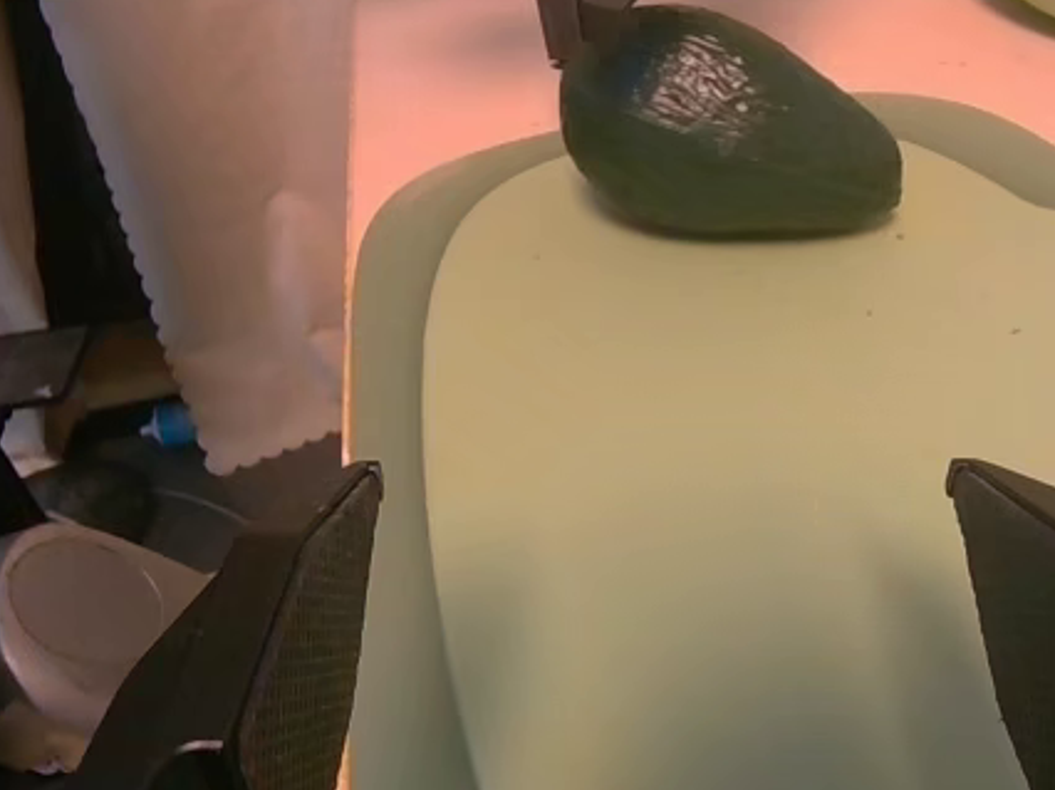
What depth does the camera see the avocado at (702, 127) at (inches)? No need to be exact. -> Estimated at 9 in.
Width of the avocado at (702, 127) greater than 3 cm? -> yes
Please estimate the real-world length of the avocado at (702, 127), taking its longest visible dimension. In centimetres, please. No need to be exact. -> About 8 cm.
